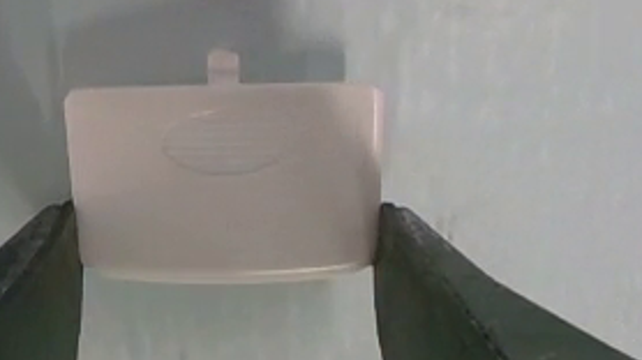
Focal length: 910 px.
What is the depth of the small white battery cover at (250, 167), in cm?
14.1
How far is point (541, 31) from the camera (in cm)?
15.1
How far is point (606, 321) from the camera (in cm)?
18.0
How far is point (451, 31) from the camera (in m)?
0.15
